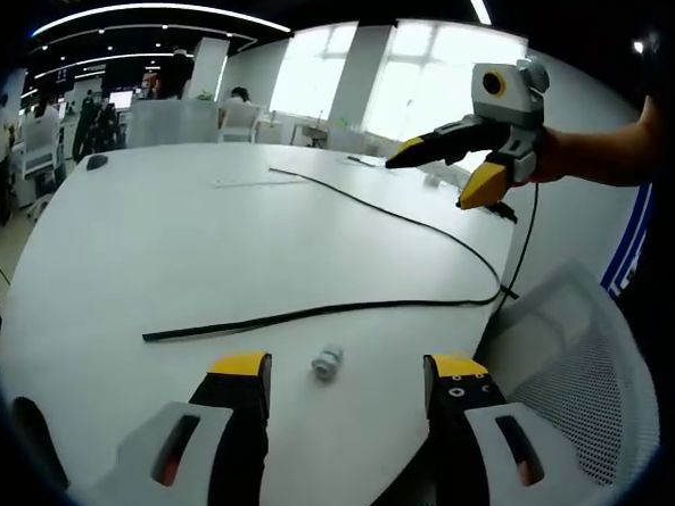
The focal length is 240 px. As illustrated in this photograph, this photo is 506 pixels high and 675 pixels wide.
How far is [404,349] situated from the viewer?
9.68 inches

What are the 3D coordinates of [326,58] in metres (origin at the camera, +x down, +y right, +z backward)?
(-3.205, -0.227, -3.031)

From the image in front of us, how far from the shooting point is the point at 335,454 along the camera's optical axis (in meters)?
0.13

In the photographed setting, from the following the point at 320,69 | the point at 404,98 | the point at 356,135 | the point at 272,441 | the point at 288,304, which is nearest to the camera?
the point at 272,441

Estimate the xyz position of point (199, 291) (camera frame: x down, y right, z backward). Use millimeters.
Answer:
(43, -154, -236)

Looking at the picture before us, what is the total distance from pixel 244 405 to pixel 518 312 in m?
0.41

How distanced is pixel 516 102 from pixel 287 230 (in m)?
0.38

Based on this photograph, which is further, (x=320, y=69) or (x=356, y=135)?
(x=320, y=69)

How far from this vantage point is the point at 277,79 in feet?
12.77

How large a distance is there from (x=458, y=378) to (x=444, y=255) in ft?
1.52

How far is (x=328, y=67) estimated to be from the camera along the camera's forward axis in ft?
10.02

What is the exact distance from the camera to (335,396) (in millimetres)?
181

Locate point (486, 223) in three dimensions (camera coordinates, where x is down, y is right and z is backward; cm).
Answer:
(-13.9, 70.6, -98.4)

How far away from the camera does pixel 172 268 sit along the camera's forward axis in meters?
0.25

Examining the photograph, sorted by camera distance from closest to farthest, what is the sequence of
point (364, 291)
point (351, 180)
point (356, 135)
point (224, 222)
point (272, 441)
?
1. point (272, 441)
2. point (364, 291)
3. point (224, 222)
4. point (351, 180)
5. point (356, 135)

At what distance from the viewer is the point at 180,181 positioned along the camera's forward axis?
1.563 feet

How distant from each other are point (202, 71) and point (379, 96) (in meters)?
4.56

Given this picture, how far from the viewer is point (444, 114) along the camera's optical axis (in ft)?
7.04

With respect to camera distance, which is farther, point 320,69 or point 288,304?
point 320,69

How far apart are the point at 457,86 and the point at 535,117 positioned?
2.69 metres

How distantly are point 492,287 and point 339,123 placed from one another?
335.5 centimetres

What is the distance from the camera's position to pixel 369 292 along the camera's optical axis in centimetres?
32.0

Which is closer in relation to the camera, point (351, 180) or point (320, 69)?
point (351, 180)
